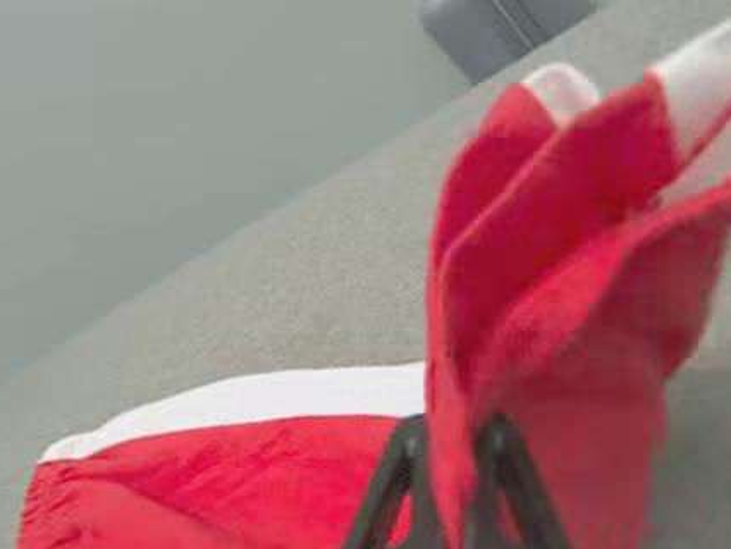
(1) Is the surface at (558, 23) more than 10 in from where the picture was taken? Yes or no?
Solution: Yes.
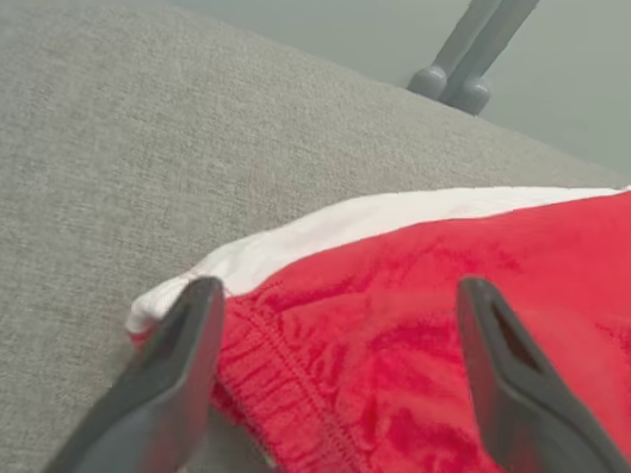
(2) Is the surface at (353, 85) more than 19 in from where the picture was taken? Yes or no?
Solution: No.
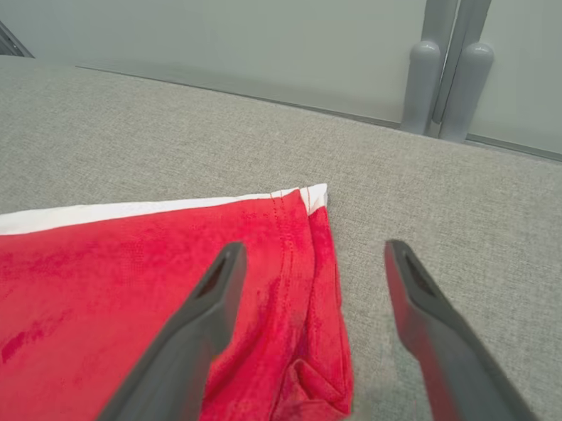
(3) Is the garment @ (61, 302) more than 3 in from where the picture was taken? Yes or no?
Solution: Yes.
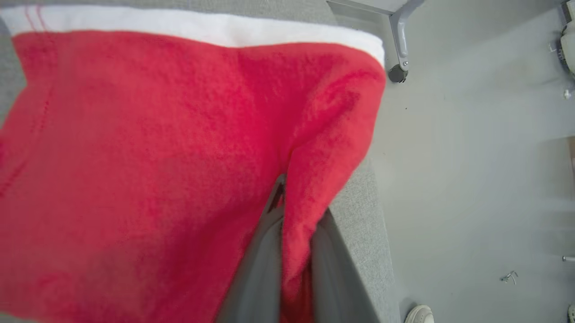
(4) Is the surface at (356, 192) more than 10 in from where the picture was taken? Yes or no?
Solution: No.
